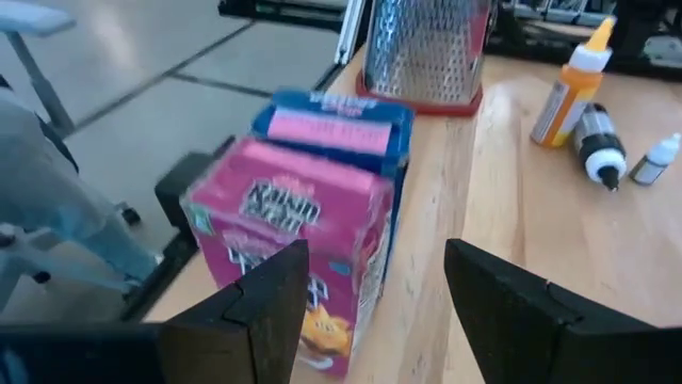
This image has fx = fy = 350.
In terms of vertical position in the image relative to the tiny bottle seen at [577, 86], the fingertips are further down.
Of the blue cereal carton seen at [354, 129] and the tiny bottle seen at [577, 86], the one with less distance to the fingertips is the blue cereal carton.
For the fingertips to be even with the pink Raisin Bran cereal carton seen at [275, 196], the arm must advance 1 in.
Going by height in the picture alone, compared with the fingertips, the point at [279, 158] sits higher.
